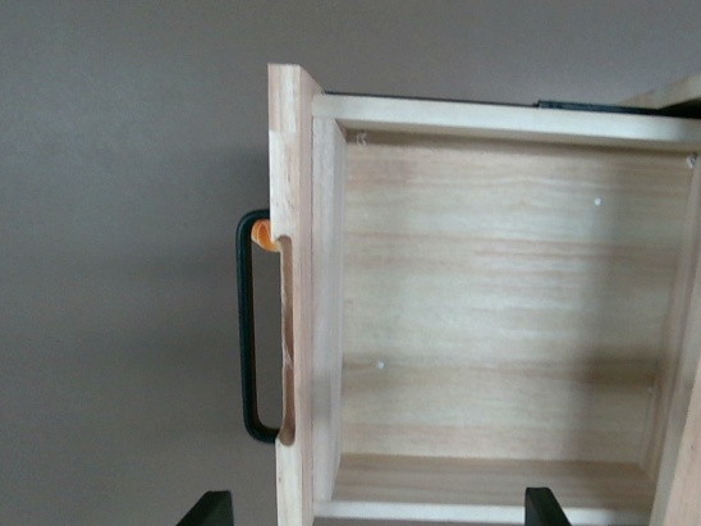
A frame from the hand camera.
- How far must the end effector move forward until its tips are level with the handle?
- 19.2 cm
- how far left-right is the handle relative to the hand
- 9.9 cm to the left
